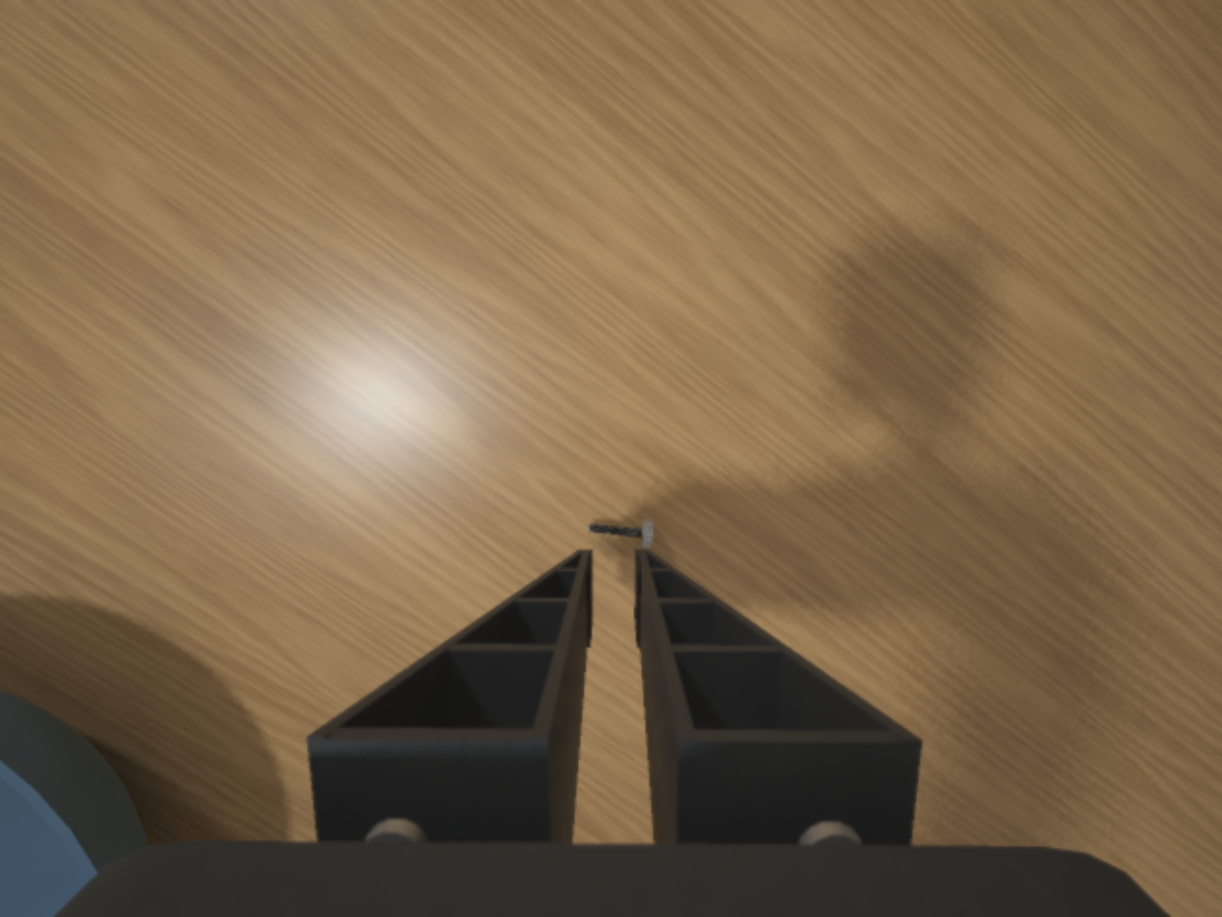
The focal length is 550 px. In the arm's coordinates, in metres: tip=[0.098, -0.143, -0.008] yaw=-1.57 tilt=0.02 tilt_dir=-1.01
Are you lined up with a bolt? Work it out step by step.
Bolt: pixel (627, 532)
Where the gripper would land: (612, 553)
Gap right in the image ≈ 0.004 m
Gap up in the image ≈ 0.007 m
Image right, in the arm's axes = (cos(yaw), sin(yaw)) = (cos(-1.57), sin(-1.57)) = (0.001, -1.000)
Image up, in the arm's axes = (-sin(yaw), cos(yaw)) = (1.000, 0.001)
Move = gap right × image right + gap up × image up = 0.004 × (0.001, -1.000) + 0.007 × (1.000, 0.001) = (0.007, -0.004) m
New position = tip + move = (0.098, -0.143) + (0.007, -0.004) = (0.105, -0.147) m
Length of the move = √(0.007² + (-0.004)²) = 0.008 m
Lined up (within 0.02 m)? 0.008 < 0.02, so yes
